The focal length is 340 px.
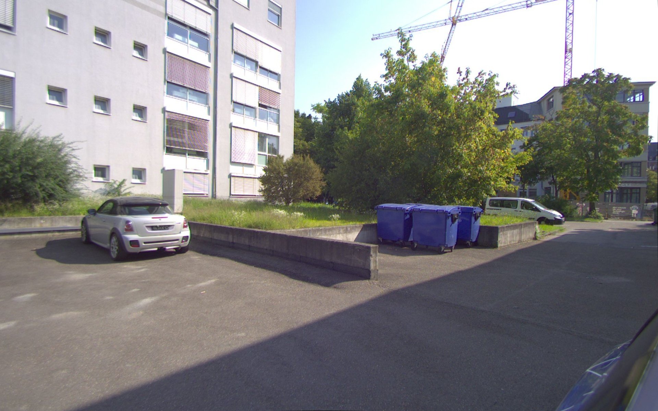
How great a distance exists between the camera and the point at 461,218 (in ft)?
36.6

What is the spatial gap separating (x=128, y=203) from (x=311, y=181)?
42.0 feet

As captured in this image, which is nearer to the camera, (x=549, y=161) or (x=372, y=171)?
(x=372, y=171)

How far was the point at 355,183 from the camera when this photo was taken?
16.4 m

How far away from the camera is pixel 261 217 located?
30.2 ft

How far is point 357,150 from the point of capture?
16.6m

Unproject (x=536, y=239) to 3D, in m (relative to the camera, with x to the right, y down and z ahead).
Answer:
(8.78, 1.53, 14.12)

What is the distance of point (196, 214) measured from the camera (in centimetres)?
1116

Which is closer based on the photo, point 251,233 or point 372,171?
point 251,233

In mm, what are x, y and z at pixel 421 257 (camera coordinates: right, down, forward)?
(2472, 1382, 8719)

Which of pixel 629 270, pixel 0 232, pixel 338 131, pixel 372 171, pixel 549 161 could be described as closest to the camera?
pixel 629 270

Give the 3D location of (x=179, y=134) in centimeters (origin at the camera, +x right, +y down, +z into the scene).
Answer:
(-965, -430, 2267)

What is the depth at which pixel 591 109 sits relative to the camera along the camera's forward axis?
113 feet

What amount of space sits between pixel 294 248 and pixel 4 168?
860 centimetres

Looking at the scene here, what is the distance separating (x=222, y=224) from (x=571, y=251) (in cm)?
1065

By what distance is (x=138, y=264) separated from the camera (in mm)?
7234

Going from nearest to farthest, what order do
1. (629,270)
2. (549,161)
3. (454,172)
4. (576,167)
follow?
(629,270), (454,172), (576,167), (549,161)

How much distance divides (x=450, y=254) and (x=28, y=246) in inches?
434

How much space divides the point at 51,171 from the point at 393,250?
34.3 ft

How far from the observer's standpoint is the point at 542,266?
8.15 m

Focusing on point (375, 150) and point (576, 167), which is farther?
point (576, 167)

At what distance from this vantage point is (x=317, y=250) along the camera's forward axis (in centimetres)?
684

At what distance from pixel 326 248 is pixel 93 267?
4.72 meters
